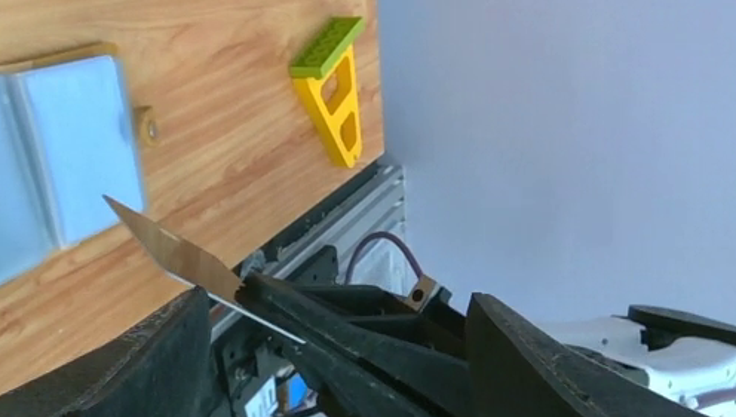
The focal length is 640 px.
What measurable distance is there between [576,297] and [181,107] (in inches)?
22.04

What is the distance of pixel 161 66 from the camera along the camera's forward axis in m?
0.413

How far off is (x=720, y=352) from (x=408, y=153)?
0.424 m

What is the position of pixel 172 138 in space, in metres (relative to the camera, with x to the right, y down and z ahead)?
(-0.132, -0.047, 0.430)

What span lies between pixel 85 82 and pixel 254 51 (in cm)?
18.9

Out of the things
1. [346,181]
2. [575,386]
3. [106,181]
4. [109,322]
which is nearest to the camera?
[575,386]

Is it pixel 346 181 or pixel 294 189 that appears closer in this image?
pixel 294 189

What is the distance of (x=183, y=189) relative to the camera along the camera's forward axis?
44.6 cm

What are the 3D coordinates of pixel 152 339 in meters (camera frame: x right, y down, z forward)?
(-0.036, 0.022, 0.106)

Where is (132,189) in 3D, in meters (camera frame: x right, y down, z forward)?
(-0.138, -0.011, 0.370)

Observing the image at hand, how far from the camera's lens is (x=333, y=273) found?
0.660 m

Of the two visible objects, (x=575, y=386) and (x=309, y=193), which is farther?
(x=309, y=193)

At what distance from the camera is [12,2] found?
1.025ft

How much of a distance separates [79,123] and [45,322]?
0.370ft

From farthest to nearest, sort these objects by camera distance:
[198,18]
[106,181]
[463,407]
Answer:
[198,18]
[106,181]
[463,407]

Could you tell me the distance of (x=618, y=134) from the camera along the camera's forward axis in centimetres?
71.1

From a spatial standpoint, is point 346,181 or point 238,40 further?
point 346,181

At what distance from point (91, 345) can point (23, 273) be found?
0.069 meters

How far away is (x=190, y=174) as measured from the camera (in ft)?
1.480

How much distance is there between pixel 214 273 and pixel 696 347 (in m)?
0.429

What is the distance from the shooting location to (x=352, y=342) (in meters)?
0.227

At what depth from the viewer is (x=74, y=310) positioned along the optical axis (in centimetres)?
36.6

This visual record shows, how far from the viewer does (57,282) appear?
0.353 metres
